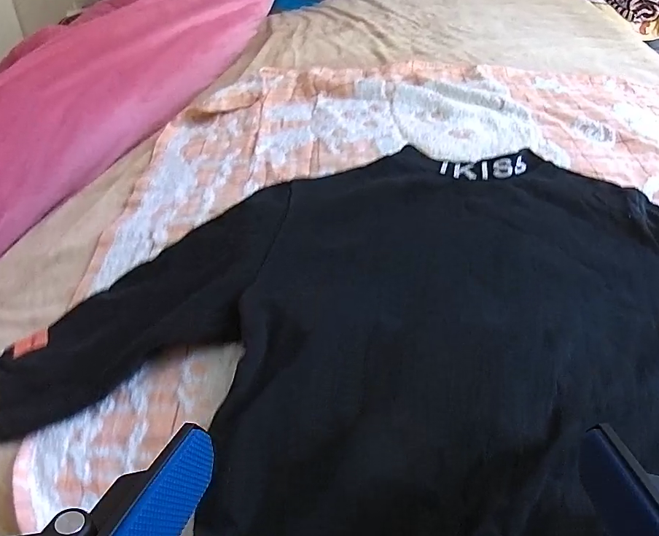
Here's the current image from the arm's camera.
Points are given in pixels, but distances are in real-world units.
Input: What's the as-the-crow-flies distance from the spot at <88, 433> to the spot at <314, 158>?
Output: ~36.9 cm
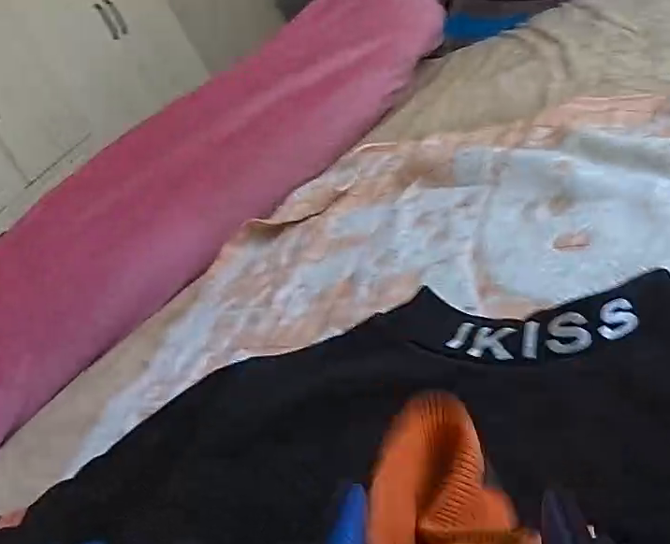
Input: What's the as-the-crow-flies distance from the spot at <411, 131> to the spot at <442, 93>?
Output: ~14.0 cm
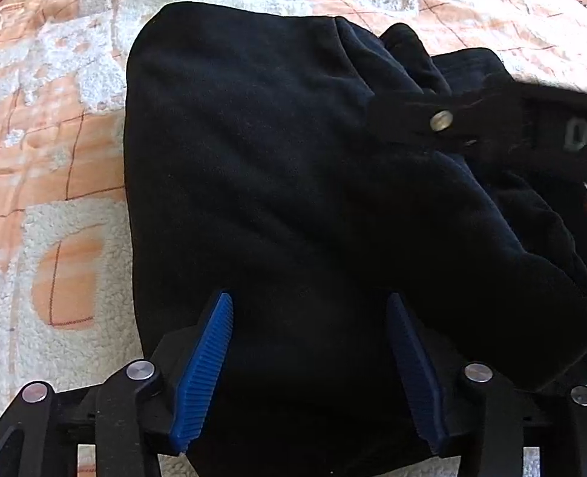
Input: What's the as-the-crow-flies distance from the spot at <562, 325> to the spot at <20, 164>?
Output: ~31.3 cm
